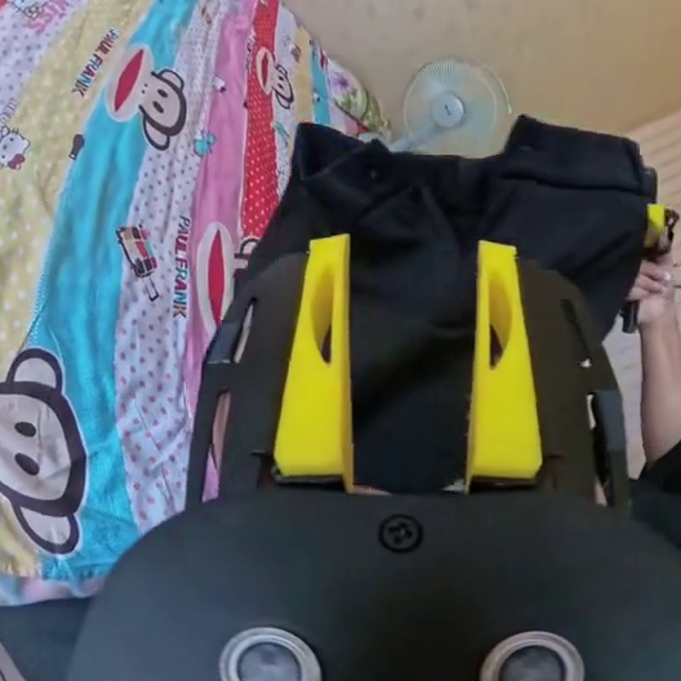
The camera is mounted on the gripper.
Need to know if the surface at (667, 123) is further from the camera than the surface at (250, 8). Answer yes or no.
Yes
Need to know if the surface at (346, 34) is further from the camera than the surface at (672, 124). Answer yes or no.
No
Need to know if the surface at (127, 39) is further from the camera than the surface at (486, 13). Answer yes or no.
No
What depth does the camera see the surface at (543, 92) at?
About 1.5 metres
